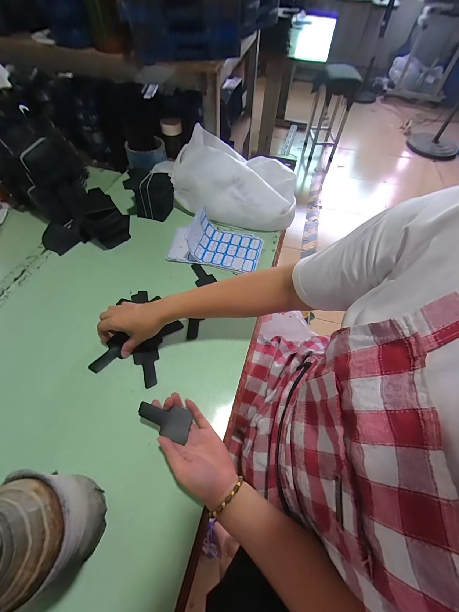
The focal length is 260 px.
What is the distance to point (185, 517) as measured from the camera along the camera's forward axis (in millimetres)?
353

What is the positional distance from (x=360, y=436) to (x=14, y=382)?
1.886 feet

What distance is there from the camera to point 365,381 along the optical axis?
0.728 ft

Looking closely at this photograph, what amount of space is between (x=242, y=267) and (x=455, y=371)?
0.46 metres

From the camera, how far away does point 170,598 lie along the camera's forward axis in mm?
314

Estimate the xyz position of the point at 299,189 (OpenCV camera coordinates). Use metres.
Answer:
(0.623, -1.033, 2.278)

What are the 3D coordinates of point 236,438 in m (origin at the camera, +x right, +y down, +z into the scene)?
(0.016, 0.289, 0.563)

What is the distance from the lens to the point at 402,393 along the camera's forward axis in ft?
0.64

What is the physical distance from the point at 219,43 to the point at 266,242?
0.43 m

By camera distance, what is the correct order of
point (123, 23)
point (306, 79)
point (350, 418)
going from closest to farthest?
point (350, 418) < point (123, 23) < point (306, 79)

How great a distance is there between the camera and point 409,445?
0.618 feet

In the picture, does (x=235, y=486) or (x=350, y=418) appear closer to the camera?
(x=350, y=418)

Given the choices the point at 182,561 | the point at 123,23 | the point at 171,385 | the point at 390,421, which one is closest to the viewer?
the point at 390,421

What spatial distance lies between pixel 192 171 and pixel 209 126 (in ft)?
0.45

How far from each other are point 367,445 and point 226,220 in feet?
1.92

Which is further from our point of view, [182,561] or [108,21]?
[108,21]

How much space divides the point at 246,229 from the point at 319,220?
56.34 inches

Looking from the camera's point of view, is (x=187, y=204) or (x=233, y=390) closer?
(x=233, y=390)

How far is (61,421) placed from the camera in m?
0.50

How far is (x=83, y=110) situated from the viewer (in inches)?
28.17

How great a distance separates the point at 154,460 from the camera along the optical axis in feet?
1.26

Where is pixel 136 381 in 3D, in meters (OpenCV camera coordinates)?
(-0.164, 0.133, 0.451)

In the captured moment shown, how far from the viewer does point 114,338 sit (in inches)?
18.68
